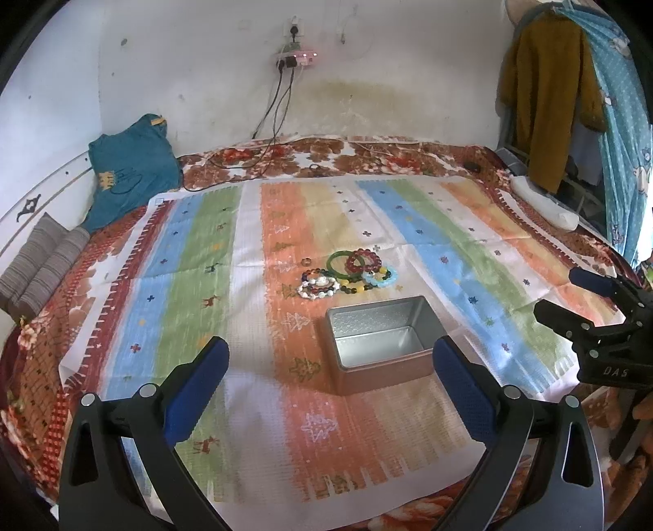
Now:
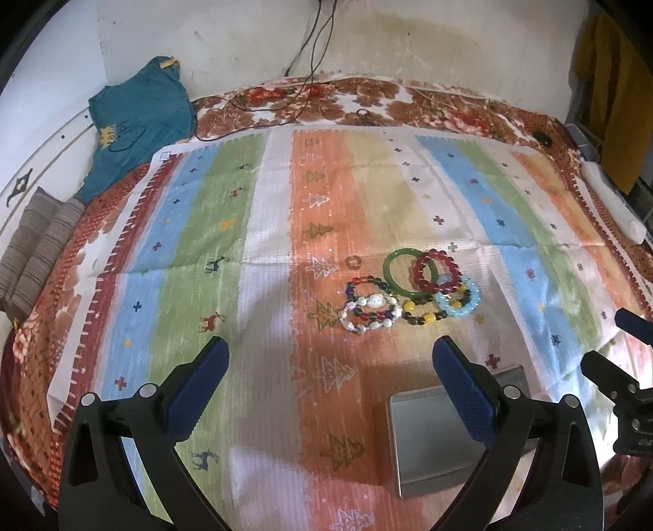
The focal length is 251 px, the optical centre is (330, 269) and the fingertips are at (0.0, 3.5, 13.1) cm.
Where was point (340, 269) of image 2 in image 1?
[297, 266]
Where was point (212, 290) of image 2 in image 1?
[209, 283]
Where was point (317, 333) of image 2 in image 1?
[283, 300]
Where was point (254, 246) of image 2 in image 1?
[238, 256]
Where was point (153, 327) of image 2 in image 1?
[164, 310]
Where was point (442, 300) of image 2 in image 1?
[368, 277]
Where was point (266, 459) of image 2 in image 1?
[250, 376]
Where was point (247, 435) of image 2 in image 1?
[236, 363]
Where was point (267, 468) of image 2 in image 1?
[251, 383]
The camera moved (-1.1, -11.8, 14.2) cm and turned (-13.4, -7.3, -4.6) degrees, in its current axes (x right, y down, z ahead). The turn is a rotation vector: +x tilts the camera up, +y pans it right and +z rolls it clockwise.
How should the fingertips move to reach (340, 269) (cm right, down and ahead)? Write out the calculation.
Match in image 1: (297, 266)
Lens distortion: small
Corrected for the turn = (297, 266) rotated by (13.4, 7.3, 4.6) degrees = (332, 205)
Disparity in y = 205 - 269 = -64 px
Pixels from centre = 205 - 269 = -64 px
Depth = (focal length · move down - pixels from centre · move ahead) / disparity = (251 · (-11.8) - (-64) · 14.2) / (-64) = (-2961.8 - (-908.8)) / (-64) = -2053 / (-64) = 32.1 cm
Right of the camera = (x - centre x) · depth / focal length = (340 - 330) · 32.1 / 251 = 1.3 cm
Down from the camera = (y - centre y) · depth / focal length = (269 - 269) · 32.1 / 251 = 0.0 cm
Offset = (right, down, depth) - fingertips = (1.3, 0.0, 32.1) - (0.0, 3.5, 13.1) = (1.3, -3.5, 19.0) cm
Would closing now pinch that exact spot? no
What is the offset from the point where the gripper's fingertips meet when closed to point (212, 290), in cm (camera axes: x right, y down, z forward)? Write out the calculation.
Match in image 1: (209, 283)
Lens distortion: small
Corrected for the turn = (209, 283) rotated by (13.4, 7.3, 4.6) degrees = (246, 216)
Disparity in y = 216 - 290 = -74 px
Pixels from centre = 216 - 269 = -53 px
Depth = (focal length · move down - pixels from centre · move ahead) / disparity = (251 · (-11.8) - (-53) · 14.2) / (-74) = (-2961.8 - (-752.6)) / (-74) = -2209.2 / (-74) = 29.9 cm
Right of the camera ≈ -15.4 cm
Down from the camera ≈ 2.7 cm
Offset = (right, down, depth) - fingertips = (-15.4, 2.7, 29.9) - (0.0, 3.5, 13.1) = (-15.4, -0.8, 16.8) cm
Would closing now pinch that exact spot? no
